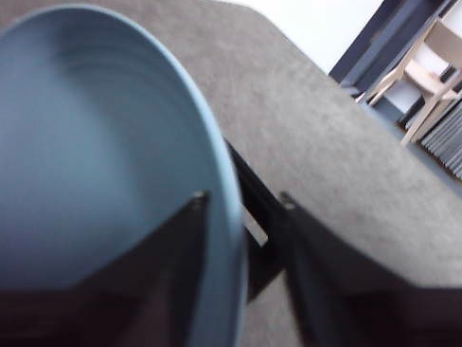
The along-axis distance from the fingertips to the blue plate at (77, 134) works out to 60 mm.
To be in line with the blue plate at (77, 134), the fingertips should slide 73 mm left.
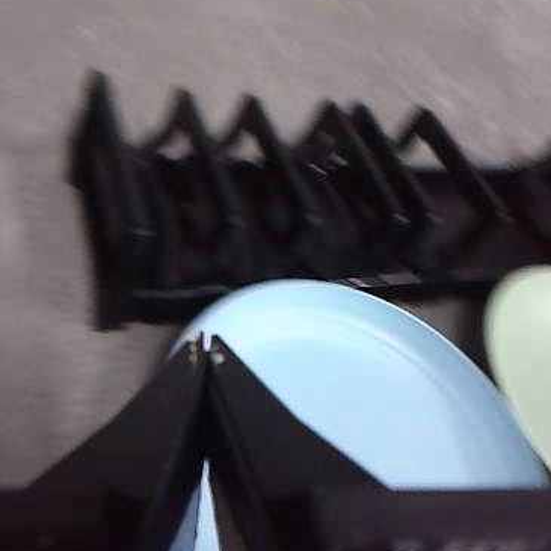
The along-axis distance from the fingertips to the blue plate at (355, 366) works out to 227 mm.
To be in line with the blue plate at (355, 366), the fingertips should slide 87 mm right.
